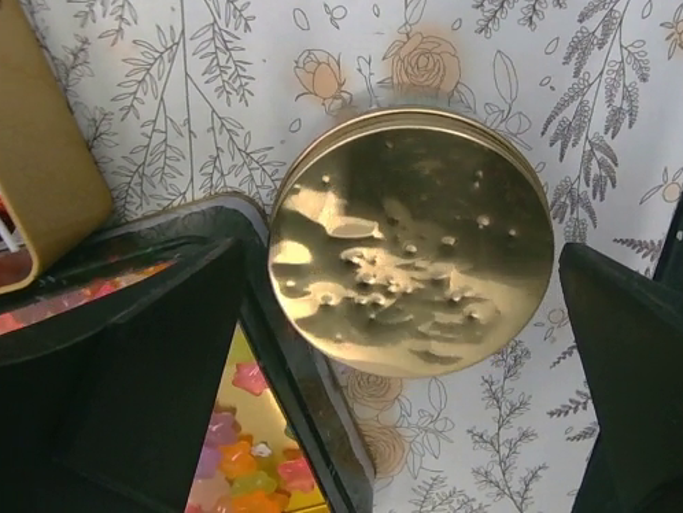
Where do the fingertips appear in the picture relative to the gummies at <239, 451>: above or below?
Above
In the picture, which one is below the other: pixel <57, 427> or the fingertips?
Pixel <57, 427>
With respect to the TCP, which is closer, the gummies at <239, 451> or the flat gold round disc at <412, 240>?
The flat gold round disc
